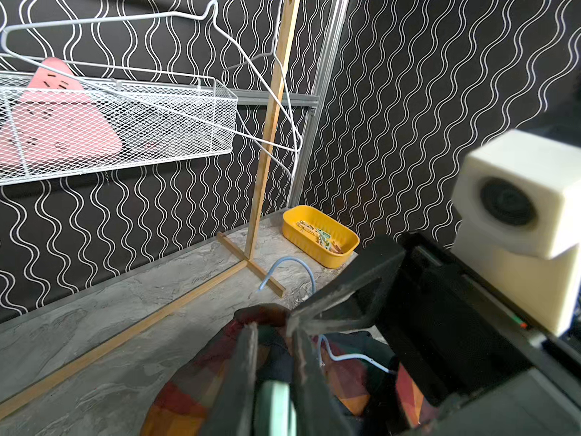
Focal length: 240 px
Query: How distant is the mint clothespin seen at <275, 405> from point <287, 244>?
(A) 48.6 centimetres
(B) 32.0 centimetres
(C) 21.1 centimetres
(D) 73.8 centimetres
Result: (D)
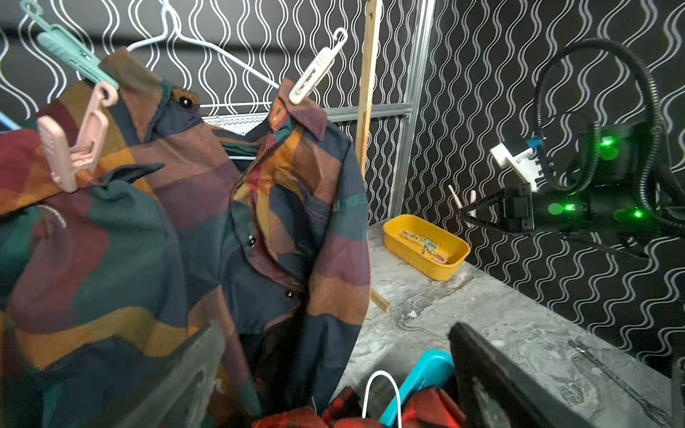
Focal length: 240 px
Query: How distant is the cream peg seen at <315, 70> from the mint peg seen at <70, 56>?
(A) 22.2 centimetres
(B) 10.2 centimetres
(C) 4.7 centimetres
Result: (A)
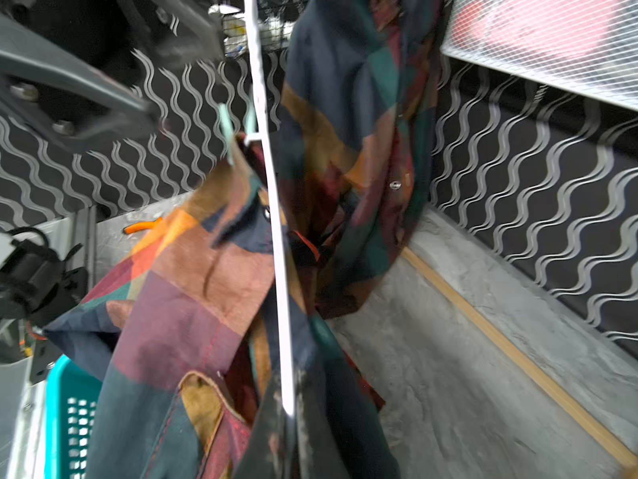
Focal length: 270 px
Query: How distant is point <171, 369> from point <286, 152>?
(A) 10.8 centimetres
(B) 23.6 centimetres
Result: (B)
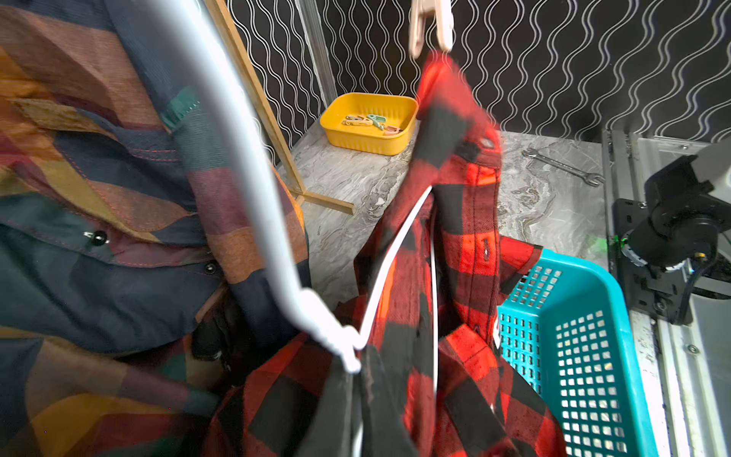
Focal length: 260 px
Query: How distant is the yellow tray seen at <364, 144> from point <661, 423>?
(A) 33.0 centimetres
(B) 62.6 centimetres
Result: (B)
